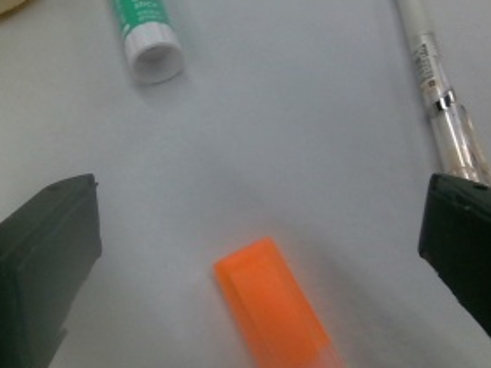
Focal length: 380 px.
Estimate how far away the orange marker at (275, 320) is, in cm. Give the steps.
Real span ~ 2.4 cm
Edge pixels: (243, 336), (309, 304)
Span in pixels = sqrt((309 - 243)**2 + (336 - 304)**2) = 73 px
Depth = focal length * real span / span in pixels = 380 * 2.4 / 73 = 12.5 cm
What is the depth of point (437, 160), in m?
0.154
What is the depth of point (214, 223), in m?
0.152
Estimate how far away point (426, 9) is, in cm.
18.9
